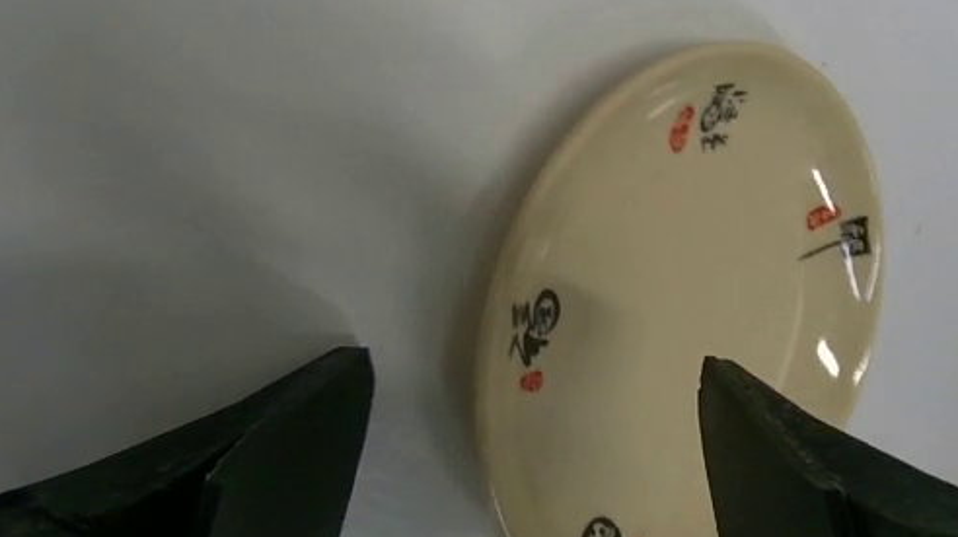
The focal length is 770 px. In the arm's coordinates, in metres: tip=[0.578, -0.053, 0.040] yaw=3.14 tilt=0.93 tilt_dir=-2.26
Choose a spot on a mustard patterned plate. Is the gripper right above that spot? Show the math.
Mustard patterned plate: pixel (701, 220)
Spot straight below the gripper: (483, 353)
Offset right in the image ~ 0.072 m
Offset up in the image ~ 0.022 m
Image right, in the arm's axes = (cos(yaw), sin(yaw)) = (cos(3.14), sin(3.14)) = (-1.000, 0.002)
Image up, in the arm's axes = (-sin(yaw), cos(yaw)) = (-0.002, -1.000)
Move = offset right * image right + offset up * image up = 0.072 * (-1.000, 0.002) + 0.022 * (-0.002, -1.000) = (-0.072, -0.022) m
New position = tip + move = (0.578, -0.053) + (-0.072, -0.022) = (0.506, -0.075) m
Length of the move = sqrt((-0.072)**2 + (-0.022)**2) = 0.075 m
Lined up (within 0.02 m)? 0.075 >= 0.02, so no
